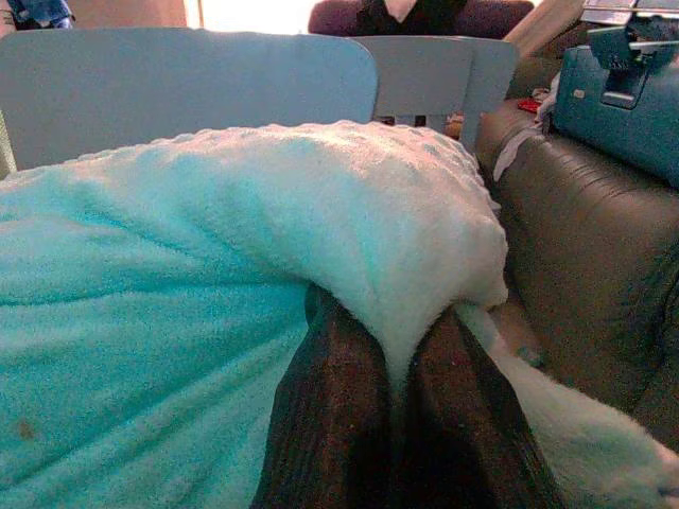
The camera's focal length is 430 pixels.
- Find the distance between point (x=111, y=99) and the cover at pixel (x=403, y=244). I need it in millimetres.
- 433 mm
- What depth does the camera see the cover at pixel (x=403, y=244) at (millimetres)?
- 72 mm
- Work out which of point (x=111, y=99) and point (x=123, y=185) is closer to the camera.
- Point (x=123, y=185)
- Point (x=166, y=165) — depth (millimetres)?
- 107 mm
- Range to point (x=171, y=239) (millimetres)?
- 96 mm
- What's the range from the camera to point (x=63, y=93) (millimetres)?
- 414 mm
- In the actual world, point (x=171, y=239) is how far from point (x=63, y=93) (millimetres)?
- 421 mm
